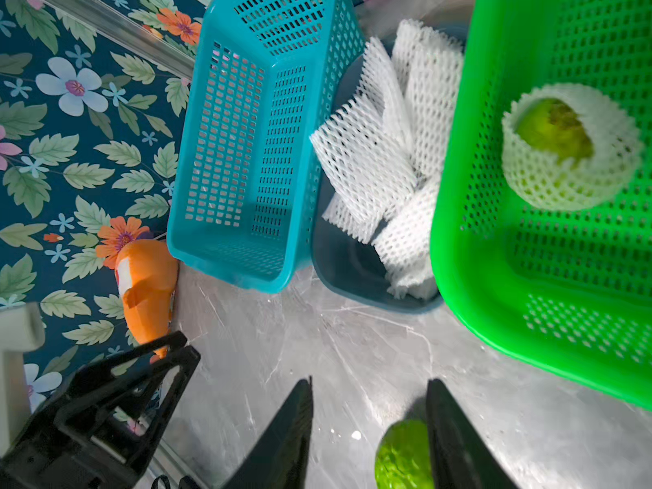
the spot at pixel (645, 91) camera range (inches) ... 7.0
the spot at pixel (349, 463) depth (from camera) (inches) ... 13.0
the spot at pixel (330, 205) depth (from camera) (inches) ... 11.8
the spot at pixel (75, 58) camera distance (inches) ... 21.8
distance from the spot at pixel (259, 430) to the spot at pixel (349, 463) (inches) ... 6.6
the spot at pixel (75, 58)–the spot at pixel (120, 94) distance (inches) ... 2.8
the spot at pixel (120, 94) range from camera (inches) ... 23.8
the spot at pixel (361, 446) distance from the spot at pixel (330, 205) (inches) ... 10.4
